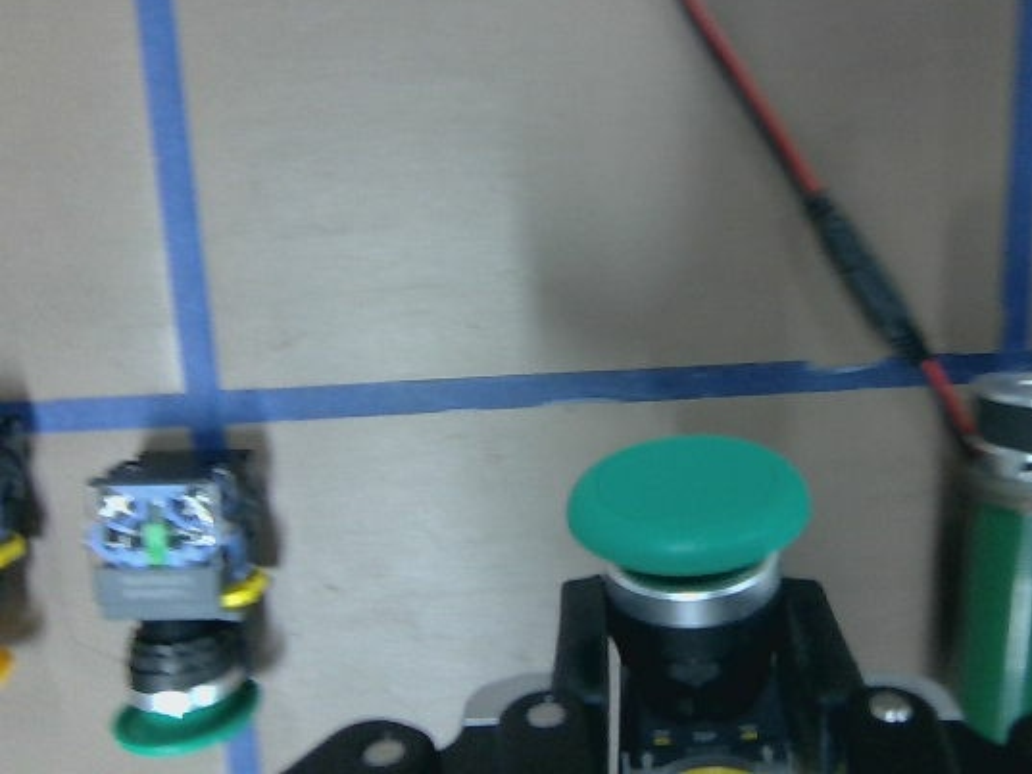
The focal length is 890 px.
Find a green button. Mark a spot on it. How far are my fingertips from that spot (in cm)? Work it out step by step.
Where the fingertips would meet: pixel (689, 636), depth ≈ 16.0 cm
Green button: pixel (694, 504), depth ≈ 14.8 cm
Ahead = object depth − fingertip depth = 14.8 − 16.0 = -1.2 cm
Right of the fingertips ≈ 0.0 cm
Down from the fingertips ≈ -2.6 cm
Distance = √(ahead² + right² + down²) = √((-1.2)² + 0.0² + (-2.6)²) = 2.9 cm
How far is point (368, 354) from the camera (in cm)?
26.6
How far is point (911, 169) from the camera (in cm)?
26.8
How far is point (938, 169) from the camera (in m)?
0.268
